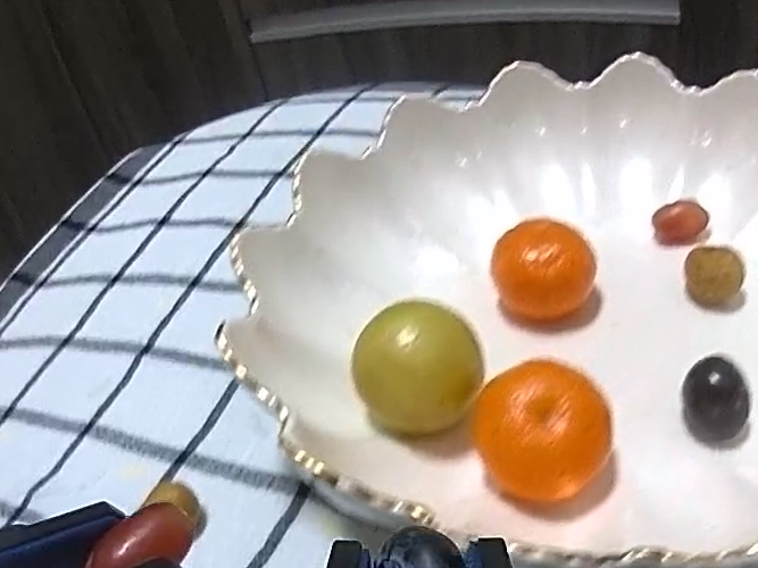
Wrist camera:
**Question:** Which horizontal direction does the yellow-green fruit seen at column 415, row 360 take toward the dark cherry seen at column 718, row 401 in this image, right or left? Answer in JSON.
**Answer:** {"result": "right"}

**Question:** Based on the image, is the yellow-green fruit seen at column 415, row 360 less than 3cm across? Answer in JSON.
**Answer:** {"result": false}

